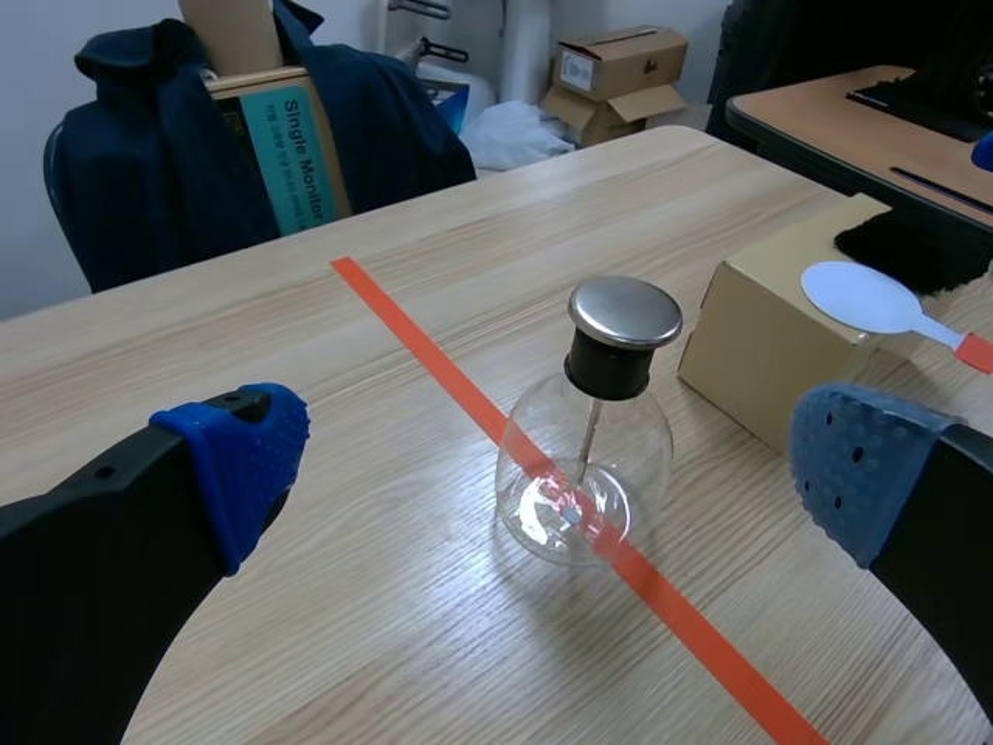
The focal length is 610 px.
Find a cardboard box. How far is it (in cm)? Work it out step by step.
Pixel: (276, 123)
Edge pixels: (252, 162), (328, 124)
Span in pixels = sqrt((328 - 252)**2 + (162 - 124)**2) = 85 px
True span ~ 8.3 cm
Depth = focal length * true span / span in pixels = 610 * 8.3 / 85 = 59.6 cm
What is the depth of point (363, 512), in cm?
35.8
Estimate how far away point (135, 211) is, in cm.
55.2
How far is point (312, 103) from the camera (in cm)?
57.9
